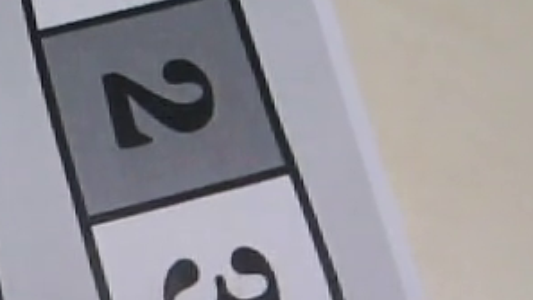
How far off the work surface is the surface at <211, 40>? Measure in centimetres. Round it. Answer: 0
